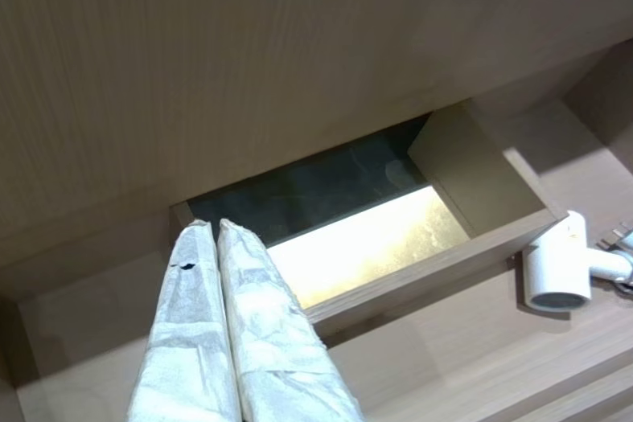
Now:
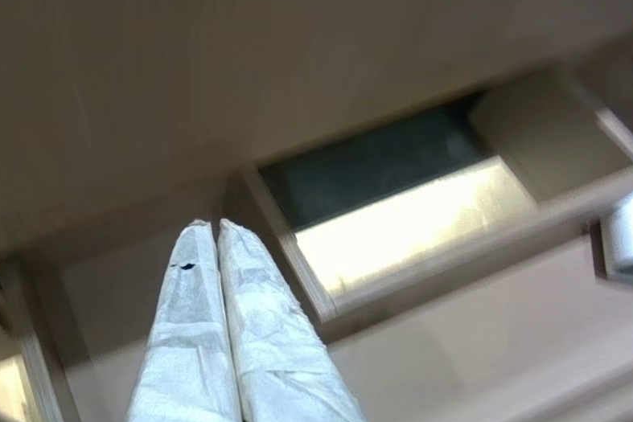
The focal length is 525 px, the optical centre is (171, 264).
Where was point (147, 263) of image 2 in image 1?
[98, 289]
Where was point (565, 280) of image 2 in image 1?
[492, 308]
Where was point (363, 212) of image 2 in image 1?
[305, 239]
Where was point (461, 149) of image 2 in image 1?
[398, 178]
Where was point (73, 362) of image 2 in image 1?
[25, 382]
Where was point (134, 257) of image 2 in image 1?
[86, 284]
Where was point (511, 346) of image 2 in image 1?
[434, 366]
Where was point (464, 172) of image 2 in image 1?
[402, 199]
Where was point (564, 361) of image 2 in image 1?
[481, 380]
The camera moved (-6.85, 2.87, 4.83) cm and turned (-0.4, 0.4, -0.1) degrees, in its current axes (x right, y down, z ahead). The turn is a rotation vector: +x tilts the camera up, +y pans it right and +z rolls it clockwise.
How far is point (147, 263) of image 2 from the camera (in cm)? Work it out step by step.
Same point in image 1: (98, 289)
Lens distortion: small
Without the rotation = (98, 289) rotated by (0.4, -0.4, 0.1) degrees = (94, 285)
Disparity in x = 94 - 147 = -53 px
Pixels from centre = 94 - 171 = -77 px
Depth = (focal length * move right - pixels from centre * move ahead) / disparity = (525 * (-6.85) - (-77) * 4.83) / (-53) = (-3596.25 - (-371.91)) / (-53) = -3224.34 / (-53) = 60.8 cm
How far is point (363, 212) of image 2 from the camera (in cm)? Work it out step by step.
Same point in image 1: (305, 239)
Lens distortion: small
Without the rotation = (305, 239) rotated by (0.4, -0.4, 0.1) degrees = (301, 236)
Disparity in x = 301 - 363 = -62 px
Pixels from centre = 301 - 171 = 130 px
Depth = (focal length * move right - pixels from centre * move ahead) / disparity = (525 * (-6.85) - 130 * 4.83) / (-62) = (-3596.25 - 627.9) / (-62) = -4224.15 / (-62) = 68.1 cm
